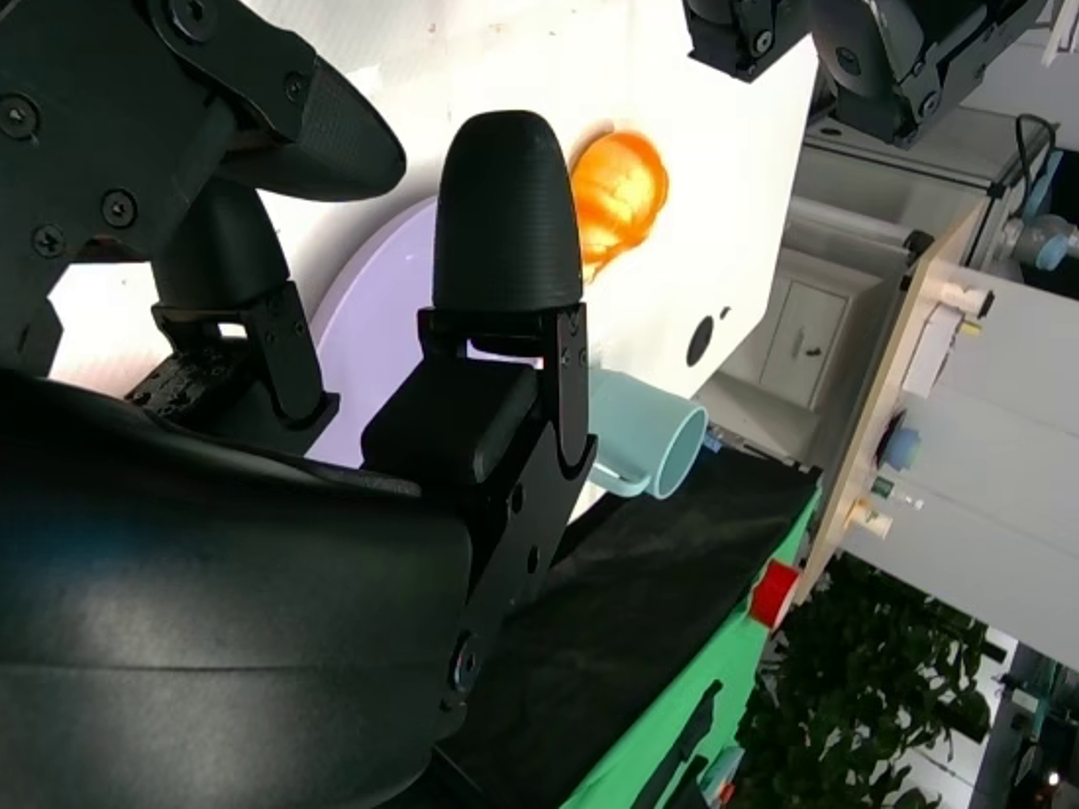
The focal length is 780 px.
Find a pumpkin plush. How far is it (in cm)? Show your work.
Position in the image: (622, 197)
Opposite edges: (612, 130), (630, 250)
Size in the image = √((630 - 612)² + (250 - 130)²) = 121 px
Actual size ≈ 7.8 cm
Distance = focal length × actual size / size in the image = 780 × 7.8 / 121 = 50.3 cm
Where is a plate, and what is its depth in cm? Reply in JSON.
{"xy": [371, 328], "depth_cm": 38.1}
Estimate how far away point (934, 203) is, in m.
2.279
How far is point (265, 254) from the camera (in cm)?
12.5
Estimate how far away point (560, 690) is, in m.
0.910
